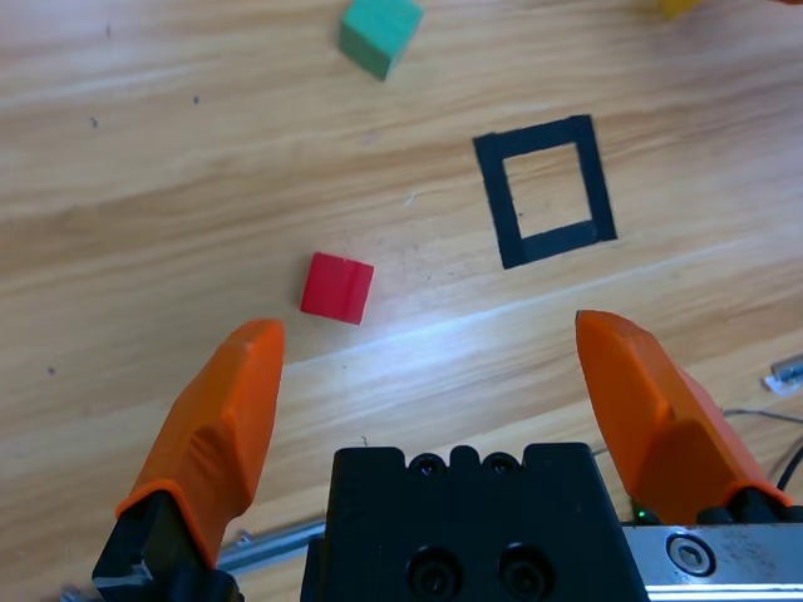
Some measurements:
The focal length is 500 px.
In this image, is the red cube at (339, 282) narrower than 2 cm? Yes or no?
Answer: no
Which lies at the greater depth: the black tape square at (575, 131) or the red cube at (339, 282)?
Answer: black tape square
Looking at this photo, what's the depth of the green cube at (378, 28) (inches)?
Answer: 12.6
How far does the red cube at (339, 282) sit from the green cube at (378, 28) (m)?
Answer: 0.168
